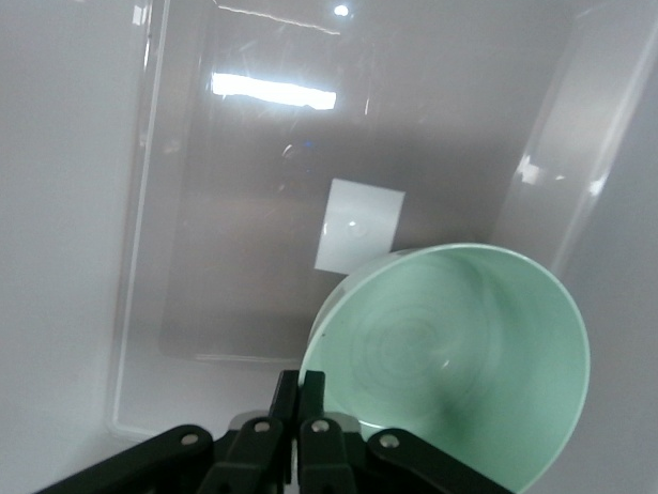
Question: How far is the spot at 625,449 from where the picture was taken? Give it in centimetres.
Answer: Relative to the camera, the spot at 625,449 sits at a depth of 25cm.

Question: Can you tell how far the spot at 110,165 is from the camera? Give it in centimetres.
Answer: The image puts the spot at 110,165 at a depth of 19cm.

Question: How far would I have to move to get from the spot at 234,172 to the spot at 416,370 in a straight line? Give it in centimetres.
Answer: The Euclidean distance from the spot at 234,172 to the spot at 416,370 measures 13cm.

Question: Could you check if the spot at 234,172 is closer to the camera than 12cm?
Answer: Nope.

